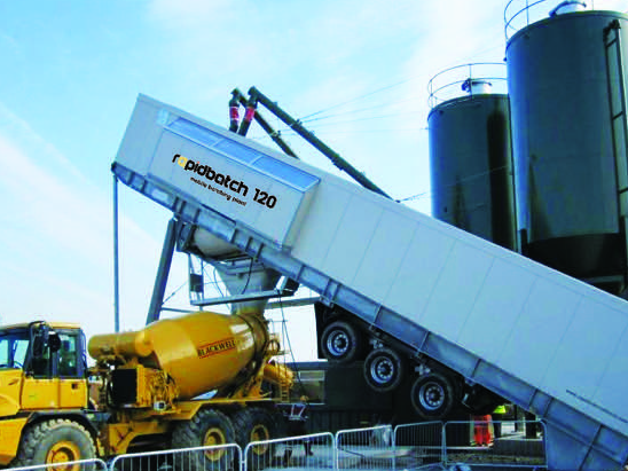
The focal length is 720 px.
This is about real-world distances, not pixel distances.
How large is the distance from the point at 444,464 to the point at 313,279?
4074 millimetres

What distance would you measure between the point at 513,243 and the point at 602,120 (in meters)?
5.24

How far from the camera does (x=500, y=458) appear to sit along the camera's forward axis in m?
13.5

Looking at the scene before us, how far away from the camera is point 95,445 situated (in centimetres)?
1134

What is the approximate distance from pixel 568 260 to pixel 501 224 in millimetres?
4490

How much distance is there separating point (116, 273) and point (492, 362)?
887 cm

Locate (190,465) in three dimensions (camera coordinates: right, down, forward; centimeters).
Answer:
(-206, 386, 1189)

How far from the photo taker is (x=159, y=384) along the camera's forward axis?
1244cm

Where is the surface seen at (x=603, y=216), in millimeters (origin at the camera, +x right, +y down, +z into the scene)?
(5298, -349, 13381)

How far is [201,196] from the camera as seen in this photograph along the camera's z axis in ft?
47.5

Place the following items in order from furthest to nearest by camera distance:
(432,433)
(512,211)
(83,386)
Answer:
(512,211) → (432,433) → (83,386)

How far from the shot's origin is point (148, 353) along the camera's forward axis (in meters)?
12.6

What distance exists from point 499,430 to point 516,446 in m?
2.43

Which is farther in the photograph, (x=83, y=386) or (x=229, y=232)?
(x=229, y=232)

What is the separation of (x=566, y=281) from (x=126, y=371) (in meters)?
7.32

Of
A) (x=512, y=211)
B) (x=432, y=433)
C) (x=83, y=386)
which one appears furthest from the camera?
(x=512, y=211)

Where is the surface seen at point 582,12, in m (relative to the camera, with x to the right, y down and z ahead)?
(5.11, -4.24, 14.10)

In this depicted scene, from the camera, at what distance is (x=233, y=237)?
14.3 m

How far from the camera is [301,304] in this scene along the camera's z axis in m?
15.7

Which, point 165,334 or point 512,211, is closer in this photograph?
point 165,334

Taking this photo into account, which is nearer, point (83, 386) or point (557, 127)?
point (83, 386)

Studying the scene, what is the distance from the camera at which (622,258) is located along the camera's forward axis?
1334 centimetres

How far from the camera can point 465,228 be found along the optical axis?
18028mm
